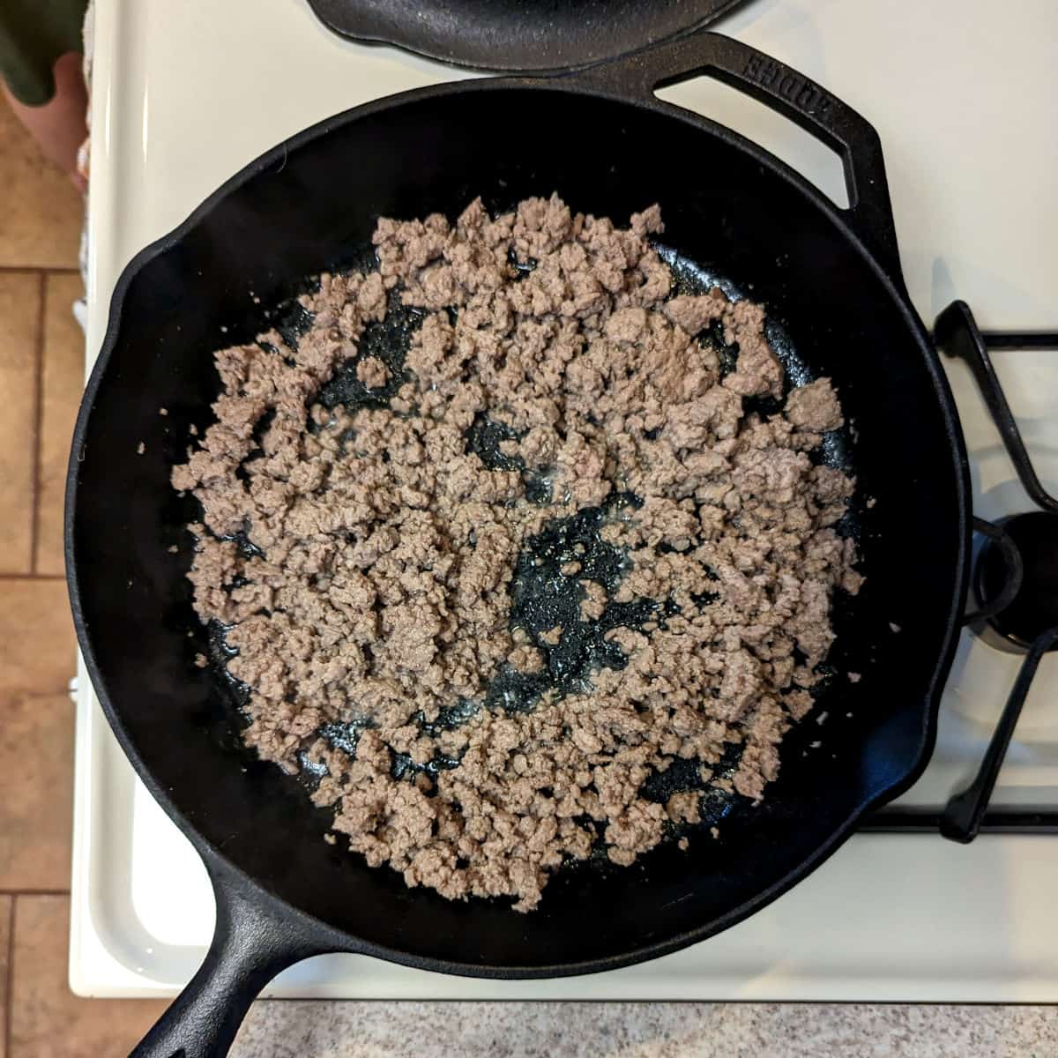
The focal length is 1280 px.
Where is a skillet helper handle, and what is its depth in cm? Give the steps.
Position in the image: (778, 100)
Edge pixels: (654, 46), (892, 211)
Size in pixels = sqrt((892 - 654)**2 + (211 - 46)**2) = 290 px
True size ~ 9.9 cm
Distance from the camera = focal length * true size / size in pixels = 1280 * 9.9 / 290 = 43.7 cm
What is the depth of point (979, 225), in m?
0.487
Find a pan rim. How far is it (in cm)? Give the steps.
Position in the image: (958, 556)
Edge pixels: (242, 169), (806, 874)
Size in pixels = sqrt((806 - 242)**2 + (874 - 169)**2) = 903 px
True size ~ 30.6 cm
Distance from the camera = focal length * true size / size in pixels = 1280 * 30.6 / 903 = 43.4 cm
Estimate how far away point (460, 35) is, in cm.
47.7
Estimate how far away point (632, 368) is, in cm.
49.5
